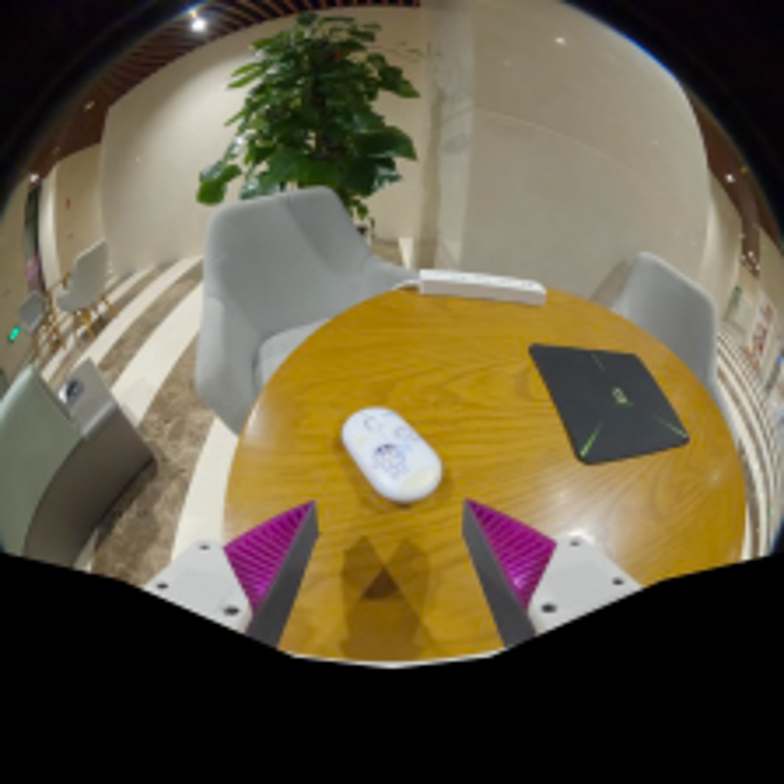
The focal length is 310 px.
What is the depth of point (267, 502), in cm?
22.9
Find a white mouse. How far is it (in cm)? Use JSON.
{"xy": [397, 463], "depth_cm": 23.6}
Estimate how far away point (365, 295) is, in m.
1.00
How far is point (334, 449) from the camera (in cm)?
27.3
